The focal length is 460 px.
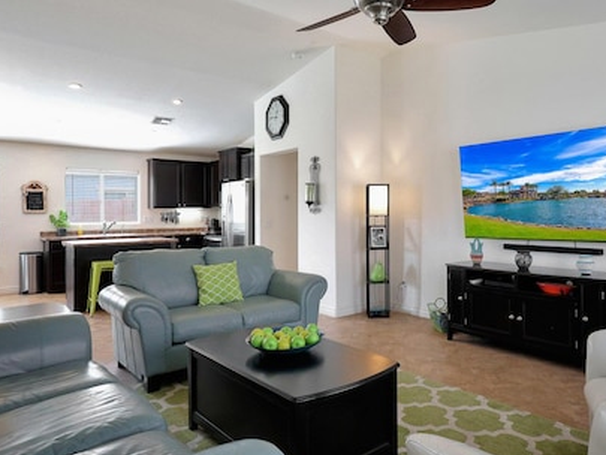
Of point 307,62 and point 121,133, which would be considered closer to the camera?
point 307,62

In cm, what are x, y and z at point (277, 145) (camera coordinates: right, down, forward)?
(-32, -109, 618)

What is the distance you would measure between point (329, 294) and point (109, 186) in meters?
5.39

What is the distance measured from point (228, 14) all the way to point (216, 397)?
325cm

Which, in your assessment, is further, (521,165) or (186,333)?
(521,165)

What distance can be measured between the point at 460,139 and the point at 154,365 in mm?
3495

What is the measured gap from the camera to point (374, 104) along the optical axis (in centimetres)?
538

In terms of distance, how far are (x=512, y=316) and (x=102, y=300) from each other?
3237mm

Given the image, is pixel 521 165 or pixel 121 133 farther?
pixel 121 133

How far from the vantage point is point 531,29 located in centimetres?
389

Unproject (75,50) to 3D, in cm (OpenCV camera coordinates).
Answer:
(-225, -179, 484)

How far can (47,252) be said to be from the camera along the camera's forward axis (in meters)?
7.60

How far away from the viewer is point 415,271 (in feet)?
16.9

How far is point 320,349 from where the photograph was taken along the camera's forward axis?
2453 mm

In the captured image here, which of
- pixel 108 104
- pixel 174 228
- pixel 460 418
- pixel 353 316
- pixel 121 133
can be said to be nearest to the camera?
pixel 460 418

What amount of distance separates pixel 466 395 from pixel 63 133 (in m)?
7.14

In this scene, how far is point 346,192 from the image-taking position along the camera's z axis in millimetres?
5168

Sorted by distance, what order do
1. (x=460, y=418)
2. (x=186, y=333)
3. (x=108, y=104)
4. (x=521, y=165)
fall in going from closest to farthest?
(x=460, y=418) → (x=186, y=333) → (x=521, y=165) → (x=108, y=104)

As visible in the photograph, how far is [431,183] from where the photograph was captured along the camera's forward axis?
16.1 ft

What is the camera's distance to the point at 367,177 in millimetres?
5348

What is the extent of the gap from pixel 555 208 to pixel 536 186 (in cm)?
26

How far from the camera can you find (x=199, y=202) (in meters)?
9.26

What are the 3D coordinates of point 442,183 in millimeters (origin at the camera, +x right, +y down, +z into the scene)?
(1511, -478, 4820)
